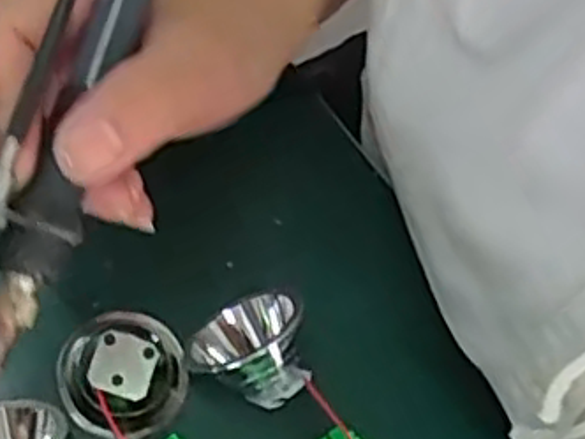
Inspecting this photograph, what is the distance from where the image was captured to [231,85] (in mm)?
281

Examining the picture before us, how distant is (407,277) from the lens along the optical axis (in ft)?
1.30

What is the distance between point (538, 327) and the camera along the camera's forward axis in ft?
0.93

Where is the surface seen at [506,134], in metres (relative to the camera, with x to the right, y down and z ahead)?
(0.053, -0.022, 0.265)

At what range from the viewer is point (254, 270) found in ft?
1.21

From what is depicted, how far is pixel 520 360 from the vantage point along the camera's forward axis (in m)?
0.30

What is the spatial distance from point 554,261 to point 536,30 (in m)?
0.06

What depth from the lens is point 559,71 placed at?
0.26 metres

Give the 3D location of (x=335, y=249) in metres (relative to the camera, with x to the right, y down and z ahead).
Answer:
(0.015, 0.011, 0.378)

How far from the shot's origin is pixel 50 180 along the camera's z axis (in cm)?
25.1

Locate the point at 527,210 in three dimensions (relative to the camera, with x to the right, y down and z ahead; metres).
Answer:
(0.059, -0.003, 0.271)

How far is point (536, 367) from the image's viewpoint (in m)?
0.29

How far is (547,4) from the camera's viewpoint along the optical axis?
26.1 cm

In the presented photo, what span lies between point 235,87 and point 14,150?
0.225 ft
